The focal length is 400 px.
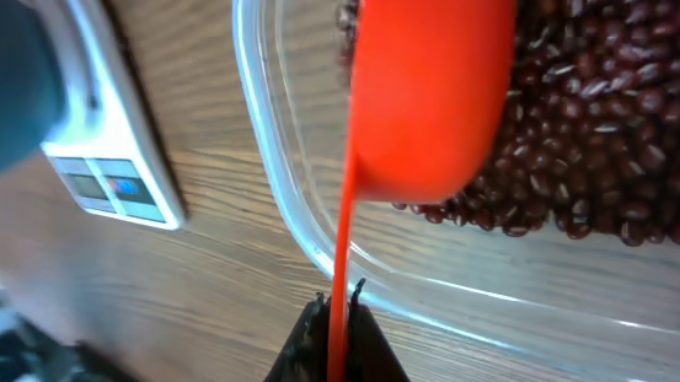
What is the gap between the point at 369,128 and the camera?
0.08m

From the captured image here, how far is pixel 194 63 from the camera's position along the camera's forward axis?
23.2 centimetres

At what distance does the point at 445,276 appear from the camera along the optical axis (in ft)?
0.64

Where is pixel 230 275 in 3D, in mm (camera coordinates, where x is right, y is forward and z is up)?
(-84, 311, -65)

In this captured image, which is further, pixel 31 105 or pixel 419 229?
pixel 31 105

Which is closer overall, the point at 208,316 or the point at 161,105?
the point at 161,105

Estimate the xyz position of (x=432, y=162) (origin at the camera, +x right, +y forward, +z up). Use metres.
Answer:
(0.020, 0.085, 0.006)

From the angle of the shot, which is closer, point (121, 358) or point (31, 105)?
point (31, 105)

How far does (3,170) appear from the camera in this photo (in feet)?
0.81

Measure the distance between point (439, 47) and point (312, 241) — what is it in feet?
0.23

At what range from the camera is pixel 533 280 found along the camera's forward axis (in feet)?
0.56

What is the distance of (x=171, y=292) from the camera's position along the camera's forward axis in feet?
1.27

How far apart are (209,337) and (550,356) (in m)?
0.30

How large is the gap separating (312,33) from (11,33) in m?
0.17

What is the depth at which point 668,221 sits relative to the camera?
0.10m

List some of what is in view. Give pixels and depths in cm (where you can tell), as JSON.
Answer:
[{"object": "clear tub", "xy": [276, 179]}, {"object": "red scoop", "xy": [430, 81], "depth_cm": 8.1}]

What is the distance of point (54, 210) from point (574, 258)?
54.1 centimetres

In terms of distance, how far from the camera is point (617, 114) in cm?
10.3
